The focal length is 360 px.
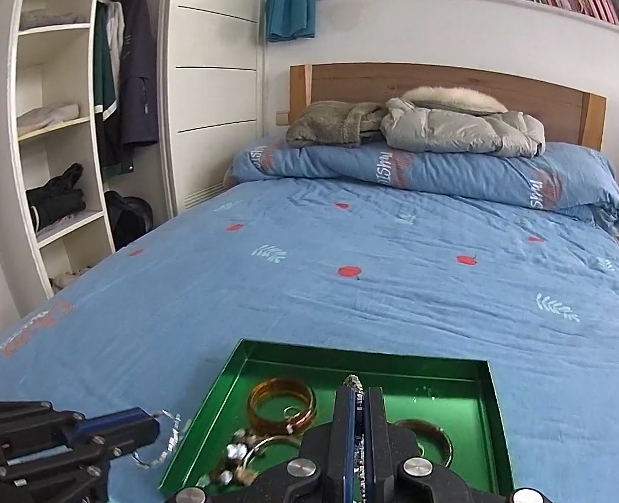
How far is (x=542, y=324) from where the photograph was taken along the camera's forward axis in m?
0.47

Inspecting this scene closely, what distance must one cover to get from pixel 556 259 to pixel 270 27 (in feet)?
5.63

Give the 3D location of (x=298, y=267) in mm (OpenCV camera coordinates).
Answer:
(-21, 29, 668)

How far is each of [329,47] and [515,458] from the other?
189.5 centimetres

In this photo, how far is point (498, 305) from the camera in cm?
52.4

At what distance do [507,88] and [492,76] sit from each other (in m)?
0.09

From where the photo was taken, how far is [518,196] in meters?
1.06

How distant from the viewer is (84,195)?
1.22m

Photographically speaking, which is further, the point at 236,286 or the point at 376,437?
the point at 236,286

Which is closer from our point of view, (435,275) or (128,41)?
(435,275)

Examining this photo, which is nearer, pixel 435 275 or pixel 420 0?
pixel 435 275

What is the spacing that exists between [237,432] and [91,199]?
1.28 metres

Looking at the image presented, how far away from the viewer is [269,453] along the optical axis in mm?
300

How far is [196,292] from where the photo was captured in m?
0.60

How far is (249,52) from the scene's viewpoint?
1733 mm

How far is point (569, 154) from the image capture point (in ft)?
3.51

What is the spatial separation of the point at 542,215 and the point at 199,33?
161.3 centimetres

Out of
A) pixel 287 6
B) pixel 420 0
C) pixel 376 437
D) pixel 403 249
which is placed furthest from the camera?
pixel 287 6

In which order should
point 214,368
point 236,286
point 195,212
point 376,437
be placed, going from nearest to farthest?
point 376,437, point 214,368, point 236,286, point 195,212

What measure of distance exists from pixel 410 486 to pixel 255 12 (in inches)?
85.53

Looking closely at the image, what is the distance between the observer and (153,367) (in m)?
0.42

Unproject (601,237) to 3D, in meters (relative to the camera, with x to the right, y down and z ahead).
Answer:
(0.953, -0.088, 0.884)

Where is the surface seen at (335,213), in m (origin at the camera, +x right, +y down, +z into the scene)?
(0.069, -0.105, 0.970)
